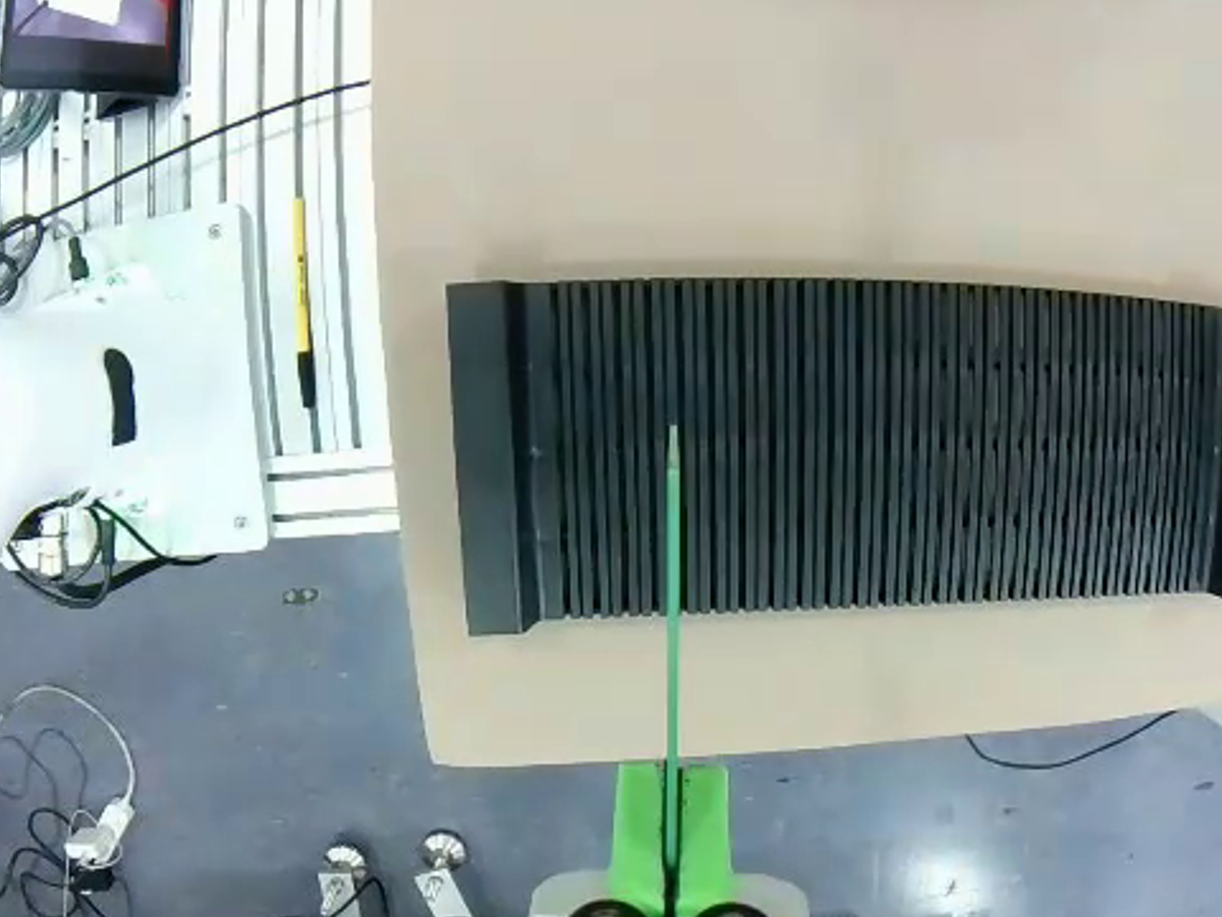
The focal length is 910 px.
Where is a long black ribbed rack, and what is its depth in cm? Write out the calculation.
Position in the image: (899, 444)
Opposite edges: (863, 282), (877, 605)
Apparent span = √((877 - 863)² + (605 - 282)²) = 323 px
True span ≈ 17.7 cm
Depth = focal length · true span / apparent span = 910 · 17.7 / 323 = 49.9 cm
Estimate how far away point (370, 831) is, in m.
1.523
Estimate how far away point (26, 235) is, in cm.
53.8
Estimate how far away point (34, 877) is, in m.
1.517
